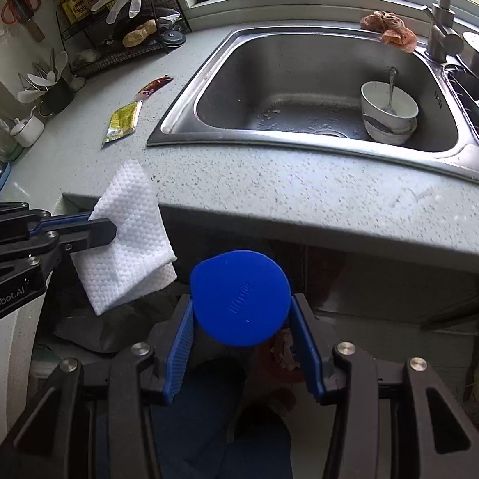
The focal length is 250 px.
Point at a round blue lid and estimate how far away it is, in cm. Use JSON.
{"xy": [240, 303], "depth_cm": 10.4}
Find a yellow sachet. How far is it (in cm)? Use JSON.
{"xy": [123, 121], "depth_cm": 35.5}
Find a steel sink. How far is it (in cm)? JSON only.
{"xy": [241, 51], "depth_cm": 43.1}
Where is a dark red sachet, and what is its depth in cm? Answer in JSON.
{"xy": [155, 86], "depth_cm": 38.4}
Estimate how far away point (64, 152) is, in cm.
39.2
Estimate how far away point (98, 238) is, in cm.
13.8
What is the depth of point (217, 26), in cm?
49.4
